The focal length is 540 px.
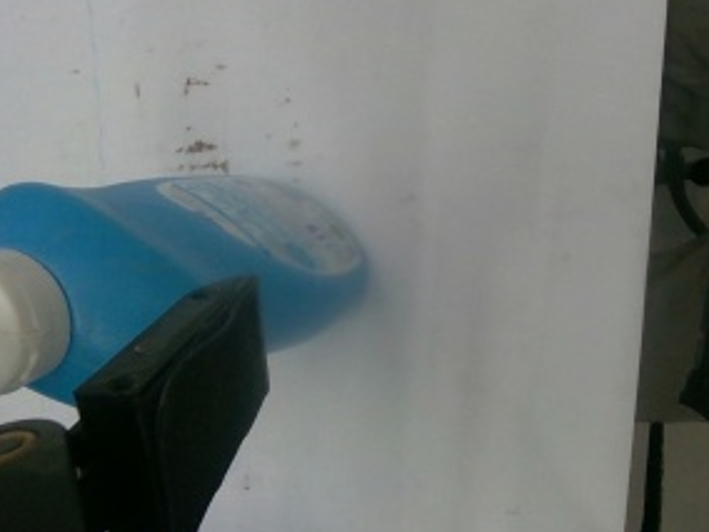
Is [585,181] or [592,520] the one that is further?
[592,520]

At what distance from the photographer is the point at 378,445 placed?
1.025 ft

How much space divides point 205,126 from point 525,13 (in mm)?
179

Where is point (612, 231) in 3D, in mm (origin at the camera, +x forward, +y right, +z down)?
(259, 130, -18)

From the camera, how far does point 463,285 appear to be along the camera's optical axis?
28.4 centimetres

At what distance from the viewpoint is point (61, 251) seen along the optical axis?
0.470 feet

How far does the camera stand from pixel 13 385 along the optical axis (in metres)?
0.129

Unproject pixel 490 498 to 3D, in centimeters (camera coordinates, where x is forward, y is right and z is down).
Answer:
(29.9, 7.7, 13.2)

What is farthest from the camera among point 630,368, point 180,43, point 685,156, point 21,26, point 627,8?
point 685,156

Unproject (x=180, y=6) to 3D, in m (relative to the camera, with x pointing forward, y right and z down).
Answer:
(0.304, -0.092, -0.140)

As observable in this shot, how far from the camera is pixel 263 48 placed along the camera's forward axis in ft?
0.969

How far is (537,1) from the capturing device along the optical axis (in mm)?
253

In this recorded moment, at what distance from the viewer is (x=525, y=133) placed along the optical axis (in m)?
0.264

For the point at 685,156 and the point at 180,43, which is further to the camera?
the point at 685,156

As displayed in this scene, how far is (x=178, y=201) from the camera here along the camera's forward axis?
191 millimetres

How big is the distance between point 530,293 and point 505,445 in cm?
8.7

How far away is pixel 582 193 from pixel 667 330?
187mm

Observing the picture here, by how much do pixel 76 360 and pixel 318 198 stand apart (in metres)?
0.181

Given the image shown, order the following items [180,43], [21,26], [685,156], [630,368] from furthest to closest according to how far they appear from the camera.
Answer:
[685,156], [21,26], [180,43], [630,368]

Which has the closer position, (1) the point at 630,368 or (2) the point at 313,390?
(1) the point at 630,368

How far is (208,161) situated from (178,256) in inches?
6.56

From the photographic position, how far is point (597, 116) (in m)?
0.253
